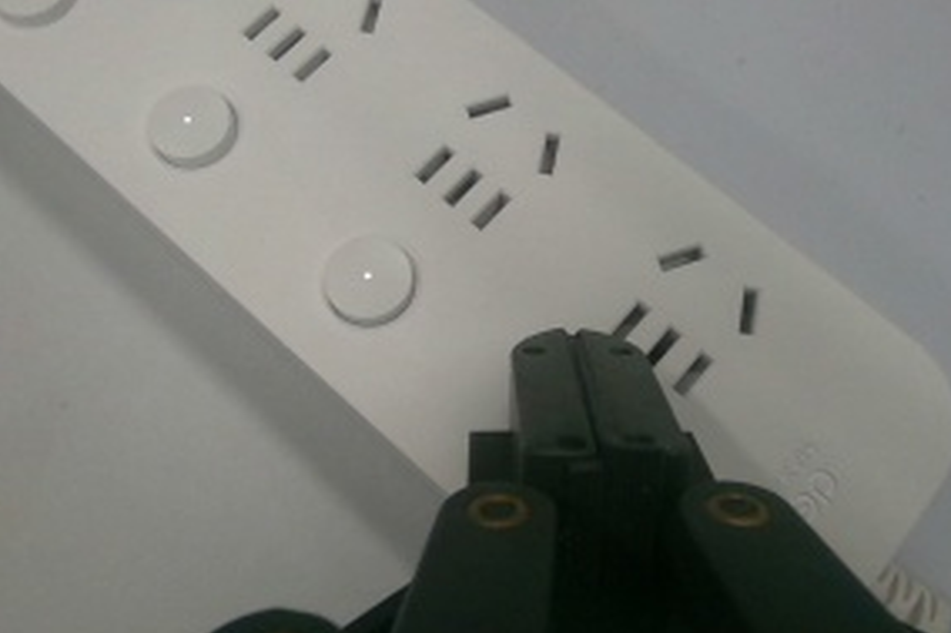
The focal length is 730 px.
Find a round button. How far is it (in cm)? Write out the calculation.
Pixel: (370, 279)
Edges: (326, 283), (413, 283)
Span in pixels = 413 − 326 = 87 px
Real span ≈ 1.4 cm
Distance = focal length × real span / span in pixels = 730 × 1.4 / 87 = 11.7 cm
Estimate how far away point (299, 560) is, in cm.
13.6
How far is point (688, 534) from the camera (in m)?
0.066
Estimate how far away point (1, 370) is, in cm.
14.5
